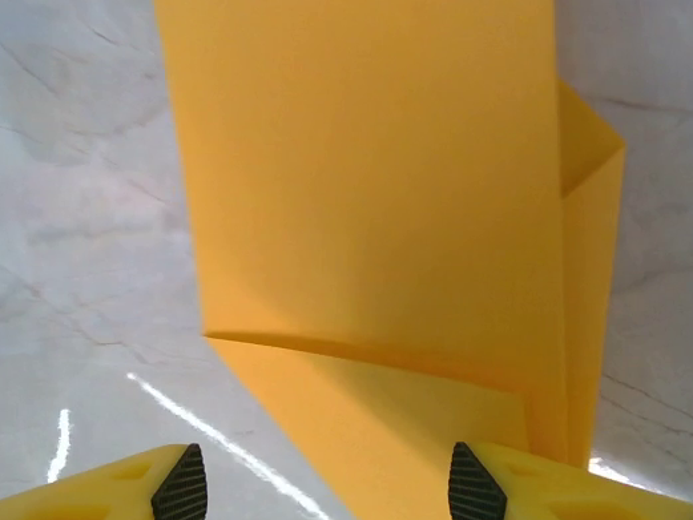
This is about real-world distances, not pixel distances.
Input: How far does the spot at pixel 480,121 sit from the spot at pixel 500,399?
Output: 5.3 cm.
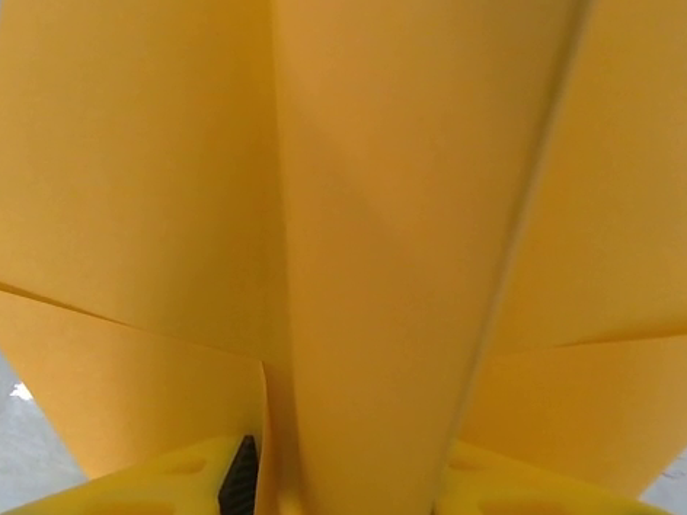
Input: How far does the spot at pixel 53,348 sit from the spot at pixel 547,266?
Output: 7.7 cm.
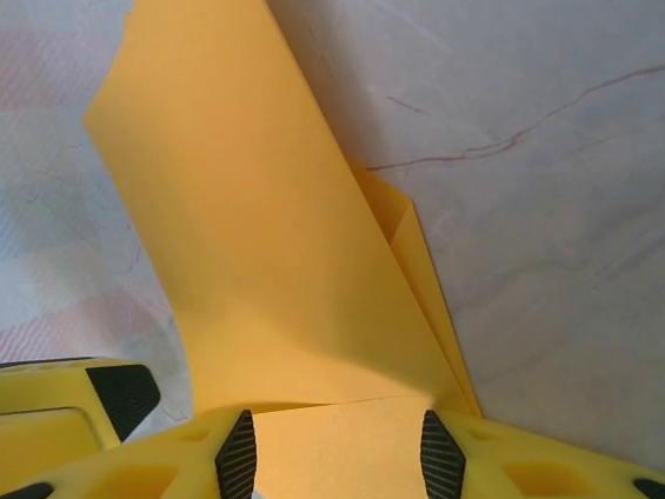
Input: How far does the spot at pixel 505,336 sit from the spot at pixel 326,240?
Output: 3.8 cm.
